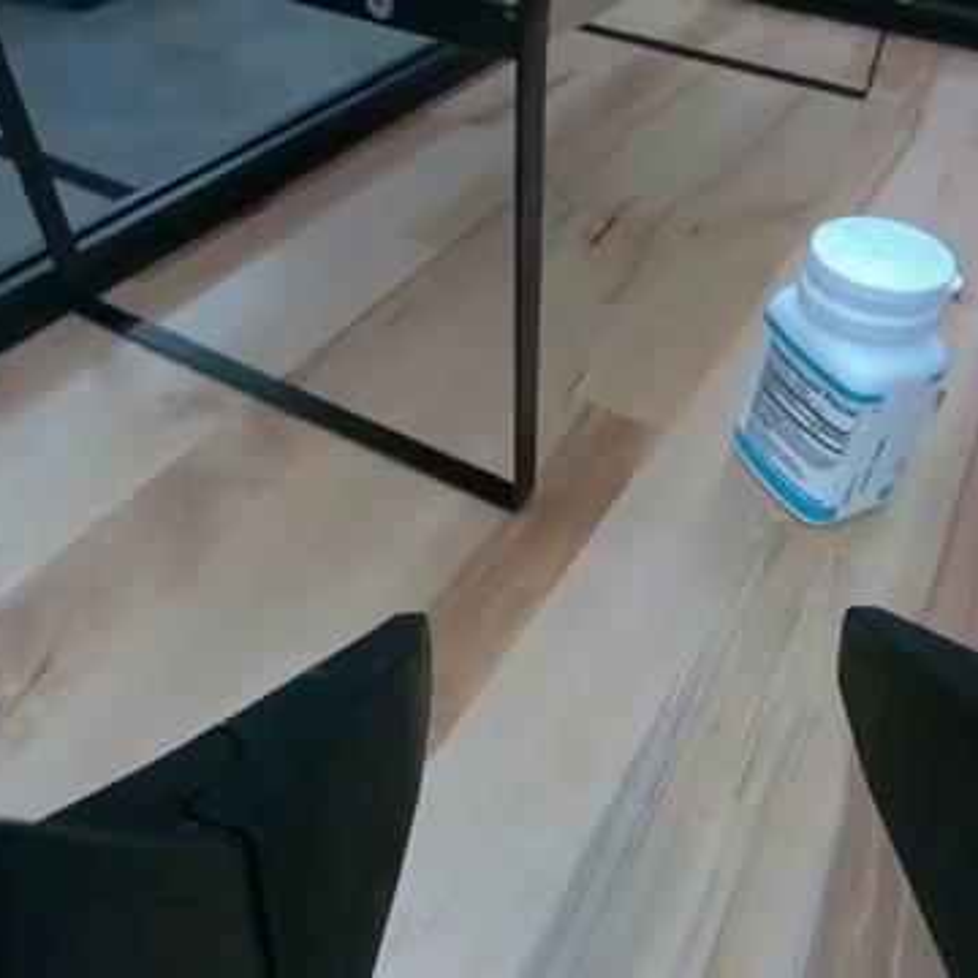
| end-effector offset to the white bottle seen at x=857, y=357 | 72mm right; 10mm up; 143mm forward. |
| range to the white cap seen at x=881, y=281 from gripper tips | 162mm. |
